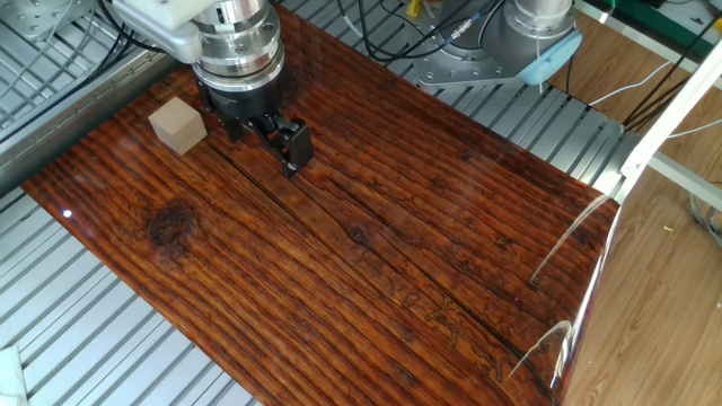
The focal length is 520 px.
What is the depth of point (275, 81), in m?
0.52
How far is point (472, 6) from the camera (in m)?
0.91
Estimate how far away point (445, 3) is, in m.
0.96
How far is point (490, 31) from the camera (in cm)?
89.9
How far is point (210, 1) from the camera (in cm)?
41.7
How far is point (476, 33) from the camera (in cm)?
92.3
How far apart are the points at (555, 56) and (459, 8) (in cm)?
19.4
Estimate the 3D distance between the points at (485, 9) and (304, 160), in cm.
51.0
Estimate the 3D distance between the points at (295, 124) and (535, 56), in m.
0.50
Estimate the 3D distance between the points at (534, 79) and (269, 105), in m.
0.53
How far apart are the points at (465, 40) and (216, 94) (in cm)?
60.2
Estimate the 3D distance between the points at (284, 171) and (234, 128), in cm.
9.0
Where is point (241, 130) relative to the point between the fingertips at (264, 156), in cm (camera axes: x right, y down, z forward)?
-3.0, -3.3, 0.9
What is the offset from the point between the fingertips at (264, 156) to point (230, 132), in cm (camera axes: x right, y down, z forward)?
-4.0, -2.8, -0.8
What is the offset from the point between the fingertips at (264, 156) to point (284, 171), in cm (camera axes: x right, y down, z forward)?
3.0, 2.2, -3.4
